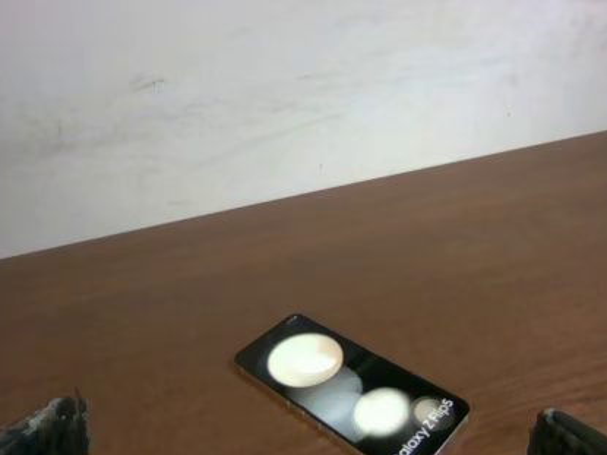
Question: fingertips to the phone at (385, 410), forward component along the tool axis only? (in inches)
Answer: 6.3

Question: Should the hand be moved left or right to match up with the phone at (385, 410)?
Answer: right

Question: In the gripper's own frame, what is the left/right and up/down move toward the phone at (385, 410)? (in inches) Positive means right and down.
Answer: 1.7, 5.7

